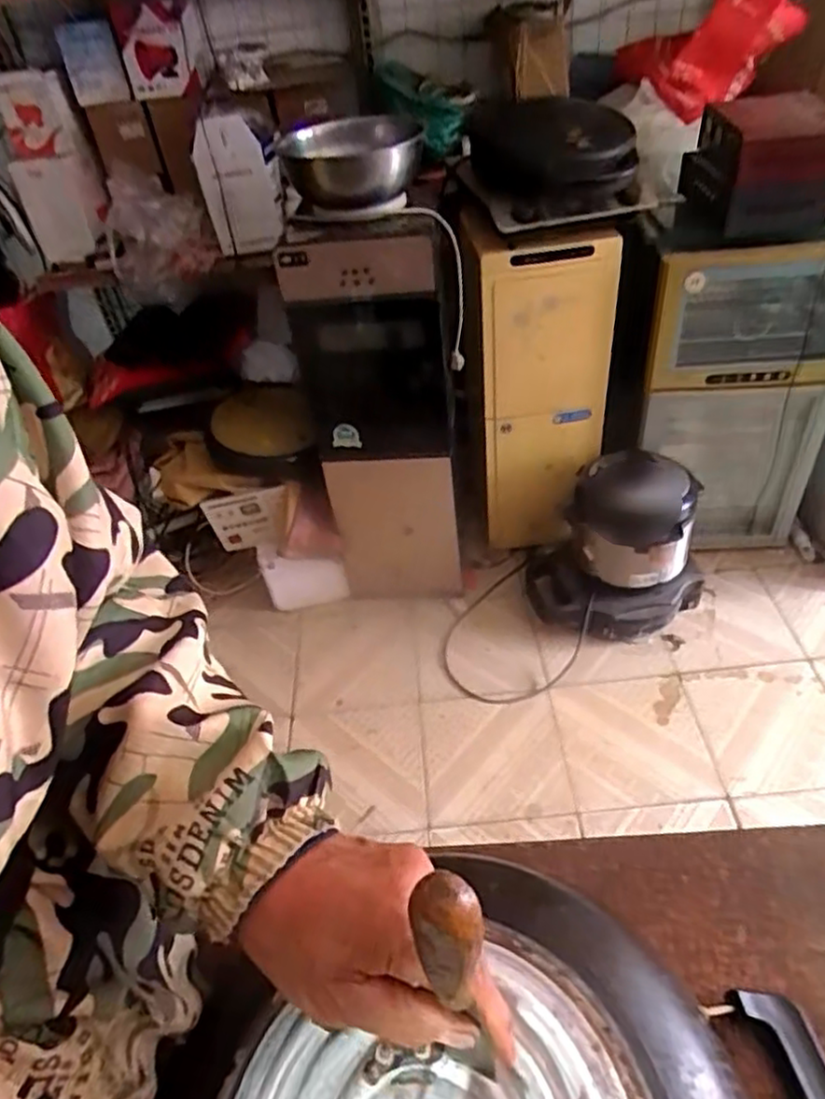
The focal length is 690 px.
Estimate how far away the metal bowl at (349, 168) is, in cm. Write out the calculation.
Edge pixels: (280, 165), (423, 136)
Actual size ~ 25.4 cm
Apparent size = sqrt((423 - 280)**2 + (165 - 136)**2) = 146 px
Distance = focal length * actual size / apparent size = 690 * 25.4 / 146 = 120.0 cm
